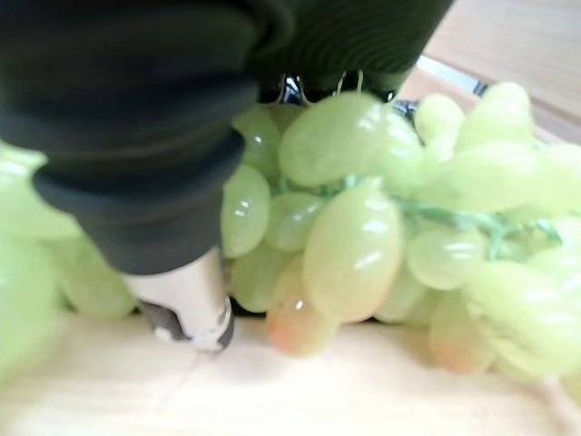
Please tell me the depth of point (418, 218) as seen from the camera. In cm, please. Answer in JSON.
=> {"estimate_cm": 9}
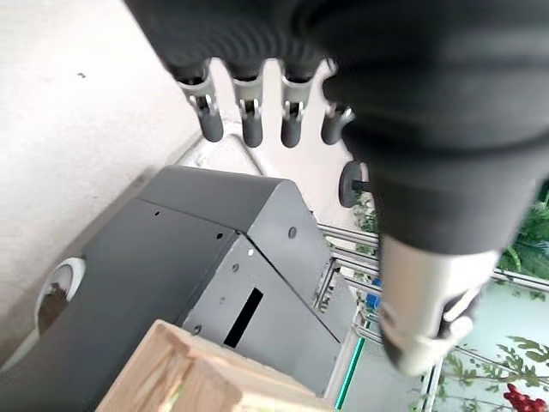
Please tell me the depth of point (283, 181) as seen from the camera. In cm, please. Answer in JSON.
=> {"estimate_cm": 41}
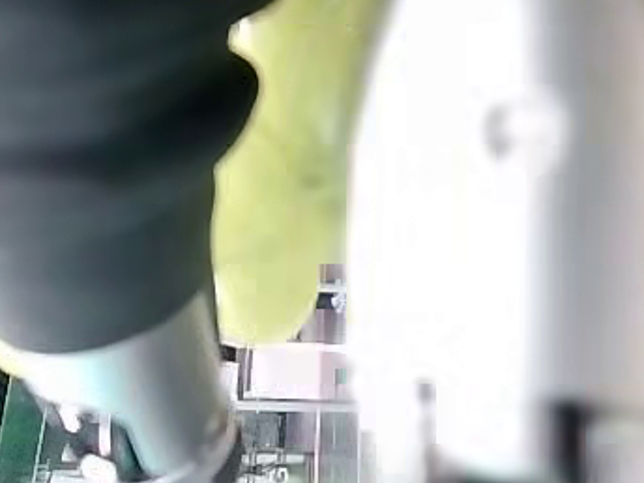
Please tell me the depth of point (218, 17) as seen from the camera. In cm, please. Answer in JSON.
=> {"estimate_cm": 6}
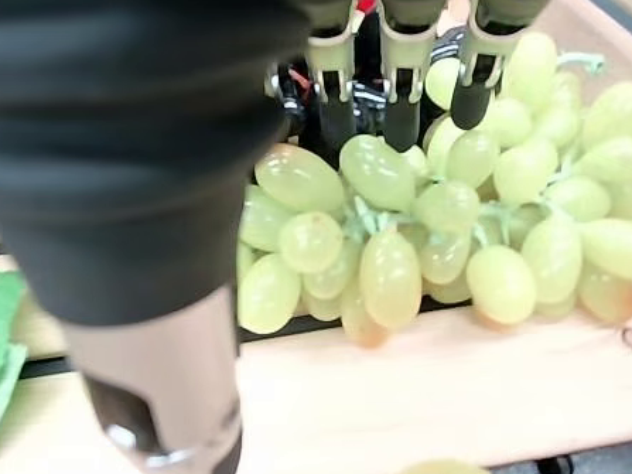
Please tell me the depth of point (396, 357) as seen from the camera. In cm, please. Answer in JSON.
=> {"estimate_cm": 21}
